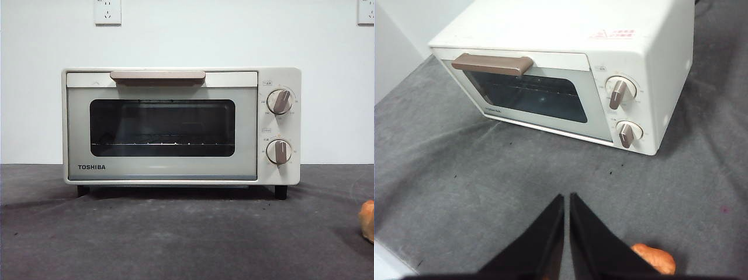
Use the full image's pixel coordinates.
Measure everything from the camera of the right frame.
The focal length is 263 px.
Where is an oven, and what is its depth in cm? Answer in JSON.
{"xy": [567, 70], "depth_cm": 31.6}
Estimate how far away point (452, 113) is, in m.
0.645
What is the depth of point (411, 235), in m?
0.455
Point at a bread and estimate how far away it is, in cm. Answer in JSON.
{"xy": [654, 258], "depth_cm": 29.7}
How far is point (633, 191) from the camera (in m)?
0.380
